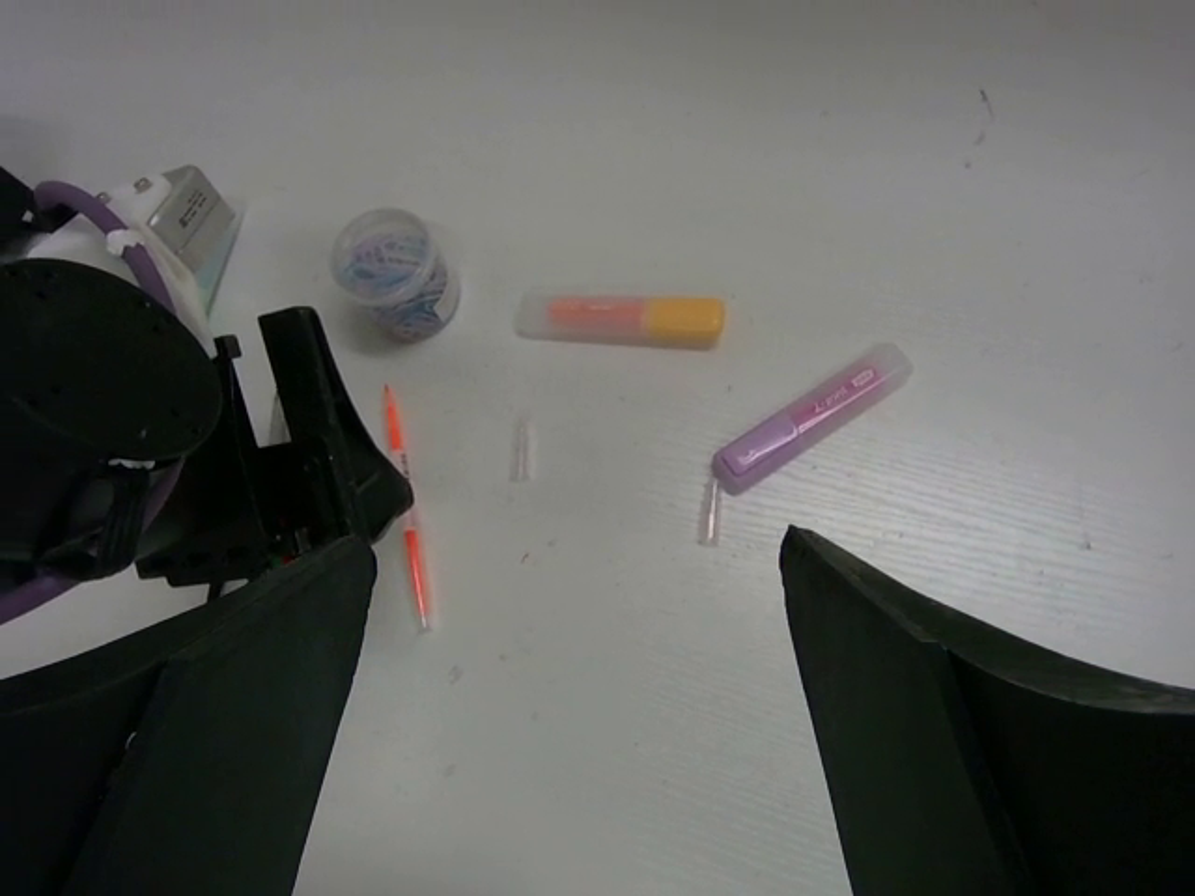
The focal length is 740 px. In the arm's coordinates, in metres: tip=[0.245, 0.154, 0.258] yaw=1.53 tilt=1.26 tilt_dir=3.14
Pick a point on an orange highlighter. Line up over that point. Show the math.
Orange highlighter: pixel (624, 320)
Where the gripper would land: (654, 669)
Gap right in the image ~ -0.009 m
Gap up in the image ~ 0.187 m
Image right, in the arm's axes = (cos(yaw), sin(yaw)) = (cos(1.53), sin(1.53)) = (0.041, 0.999)
Image up, in the arm's axes = (-sin(yaw), cos(yaw)) = (-0.999, 0.041)
Move = gap right * image right + gap up * image up = -0.009 * (0.041, 0.999) + 0.187 * (-0.999, 0.041) = (-0.187, -0.001) m
Target = tip + move = (0.245, 0.154) + (-0.187, -0.001) = (0.058, 0.153) m
Distance to move = sqrt((-0.187)**2 + (-0.001)**2) = 0.187 m
Already lined up (within 0.02 m)? 0.187 >= 0.02, so no
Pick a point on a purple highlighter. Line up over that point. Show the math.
Purple highlighter: pixel (815, 419)
Where the gripper would land: (654, 669)
Gap right in the image ~ 0.089 m
Gap up in the image ~ 0.122 m
Image right, in the arm's axes = (cos(yaw), sin(yaw)) = (cos(1.53), sin(1.53)) = (0.041, 0.999)
Image up, in the arm's axes = (-sin(yaw), cos(yaw)) = (-0.999, 0.041)
Move = gap right * image right + gap up * image up = 0.089 * (0.041, 0.999) + 0.122 * (-0.999, 0.041) = (-0.118, 0.094) m
Target = tip + move = (0.245, 0.154) + (-0.118, 0.094) = (0.127, 0.248) m
Distance to move = sqrt((-0.118)**2 + 0.094**2) = 0.151 m
Already lined up (within 0.02 m)? 0.151 >= 0.02, so no
